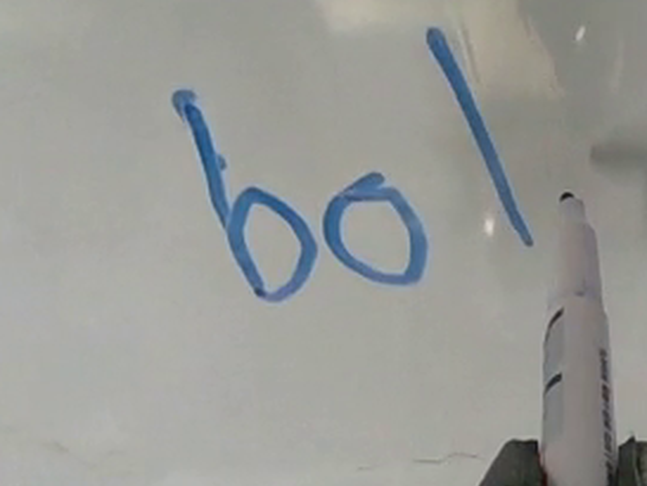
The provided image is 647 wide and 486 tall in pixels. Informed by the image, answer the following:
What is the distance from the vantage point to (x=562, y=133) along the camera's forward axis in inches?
7.47

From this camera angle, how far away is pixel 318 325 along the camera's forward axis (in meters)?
0.232

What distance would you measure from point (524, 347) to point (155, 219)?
0.081m

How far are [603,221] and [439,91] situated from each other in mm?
41

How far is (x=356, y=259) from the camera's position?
21.9 centimetres

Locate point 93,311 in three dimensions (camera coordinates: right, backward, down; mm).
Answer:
(-48, -244, 16)

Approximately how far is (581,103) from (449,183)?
0.103 ft

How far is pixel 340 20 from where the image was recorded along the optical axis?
189 mm

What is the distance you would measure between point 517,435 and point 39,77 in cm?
12.4

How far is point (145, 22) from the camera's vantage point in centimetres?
19.9

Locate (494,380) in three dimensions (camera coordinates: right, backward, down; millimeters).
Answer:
(39, -229, 31)

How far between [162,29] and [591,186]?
0.083 meters

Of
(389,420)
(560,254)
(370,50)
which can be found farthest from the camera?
(389,420)

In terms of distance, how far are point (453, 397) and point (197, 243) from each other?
0.214ft

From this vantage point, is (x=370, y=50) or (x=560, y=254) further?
(x=370, y=50)

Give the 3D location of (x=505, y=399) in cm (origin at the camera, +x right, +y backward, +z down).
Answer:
(4.2, -23.2, 3.6)

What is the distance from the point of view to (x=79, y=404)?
0.263 metres

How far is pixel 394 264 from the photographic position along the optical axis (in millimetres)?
217

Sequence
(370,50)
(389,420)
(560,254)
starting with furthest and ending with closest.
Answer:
(389,420)
(370,50)
(560,254)

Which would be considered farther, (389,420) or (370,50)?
(389,420)

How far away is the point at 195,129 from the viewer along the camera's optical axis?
21.0 cm

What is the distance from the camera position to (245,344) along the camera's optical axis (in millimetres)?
240
